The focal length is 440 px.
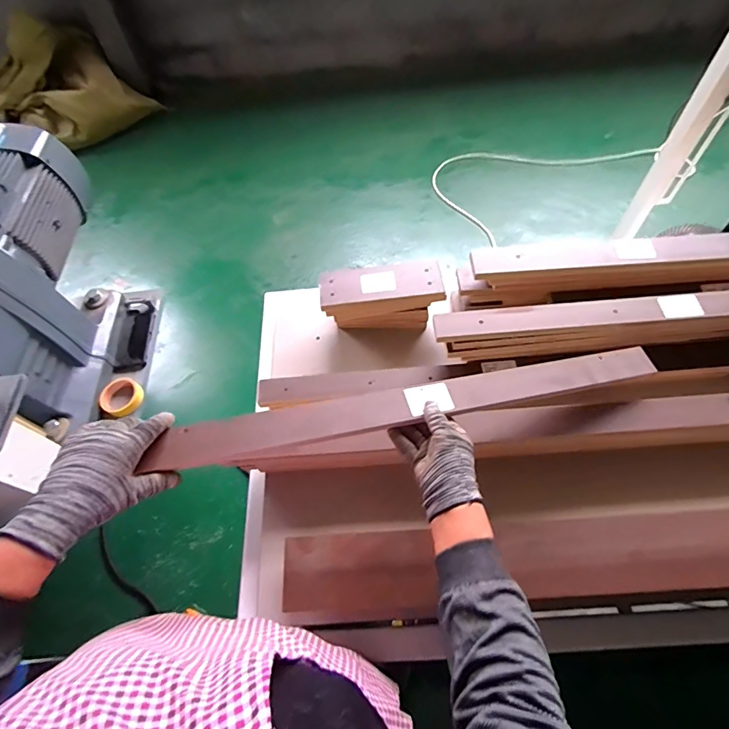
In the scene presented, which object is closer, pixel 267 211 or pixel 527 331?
pixel 527 331

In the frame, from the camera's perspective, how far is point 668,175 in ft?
3.67

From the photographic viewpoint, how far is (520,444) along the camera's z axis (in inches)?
28.02

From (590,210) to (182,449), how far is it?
2.37m

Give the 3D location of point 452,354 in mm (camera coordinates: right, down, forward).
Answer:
(155, -17, 774)

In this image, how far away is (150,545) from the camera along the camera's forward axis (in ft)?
4.84

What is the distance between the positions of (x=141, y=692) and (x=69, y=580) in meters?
1.47

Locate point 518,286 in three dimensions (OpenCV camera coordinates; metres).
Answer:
(0.286, -0.146, 0.820)

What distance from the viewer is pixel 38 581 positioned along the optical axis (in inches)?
15.39

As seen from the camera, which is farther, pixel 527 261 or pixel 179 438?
pixel 527 261

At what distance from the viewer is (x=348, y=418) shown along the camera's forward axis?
566mm

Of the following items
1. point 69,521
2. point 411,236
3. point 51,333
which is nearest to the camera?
point 69,521

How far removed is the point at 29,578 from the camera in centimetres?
38.6

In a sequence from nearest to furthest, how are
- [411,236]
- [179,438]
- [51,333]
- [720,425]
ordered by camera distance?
[179,438], [720,425], [51,333], [411,236]

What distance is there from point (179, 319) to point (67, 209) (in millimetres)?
826

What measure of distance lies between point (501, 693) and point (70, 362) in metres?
1.06

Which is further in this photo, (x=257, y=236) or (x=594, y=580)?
(x=257, y=236)

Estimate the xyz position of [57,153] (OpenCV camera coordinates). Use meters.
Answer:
(-0.766, -0.525, 1.095)

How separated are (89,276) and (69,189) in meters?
1.07

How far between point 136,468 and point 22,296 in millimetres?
674

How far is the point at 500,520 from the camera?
2.319ft

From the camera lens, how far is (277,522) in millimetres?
732

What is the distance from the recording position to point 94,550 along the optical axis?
1456 mm
